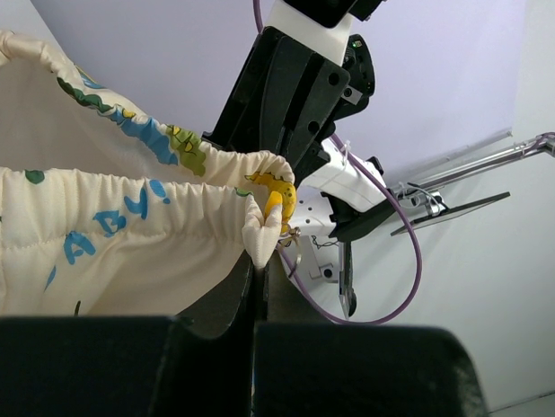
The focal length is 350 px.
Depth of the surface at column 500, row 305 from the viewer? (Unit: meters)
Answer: about 1.492 m
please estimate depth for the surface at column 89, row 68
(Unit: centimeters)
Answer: about 63.5 cm
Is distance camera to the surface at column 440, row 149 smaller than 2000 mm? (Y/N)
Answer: Y
